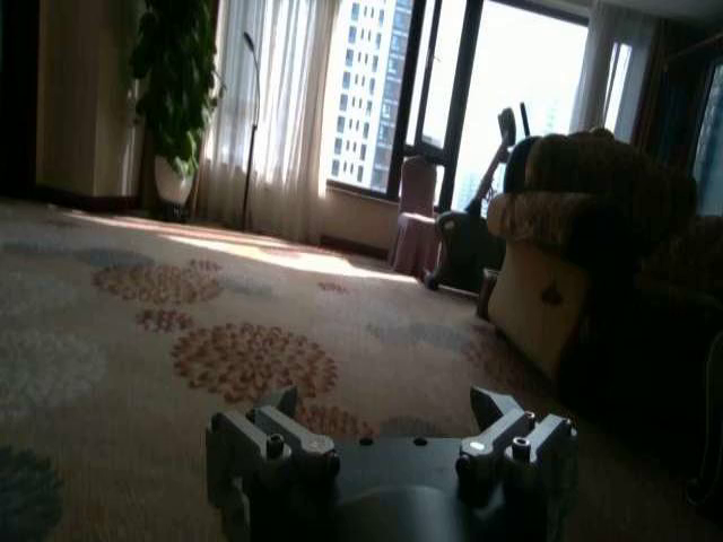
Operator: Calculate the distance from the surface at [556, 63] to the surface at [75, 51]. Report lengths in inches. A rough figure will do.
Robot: 177
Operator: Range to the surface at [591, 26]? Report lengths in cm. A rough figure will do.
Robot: 376
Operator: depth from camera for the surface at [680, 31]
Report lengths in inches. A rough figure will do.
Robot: 141
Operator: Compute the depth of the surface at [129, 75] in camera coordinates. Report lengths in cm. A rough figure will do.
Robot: 315
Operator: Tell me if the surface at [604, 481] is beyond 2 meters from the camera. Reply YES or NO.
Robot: NO
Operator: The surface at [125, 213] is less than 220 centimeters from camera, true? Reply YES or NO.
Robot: NO
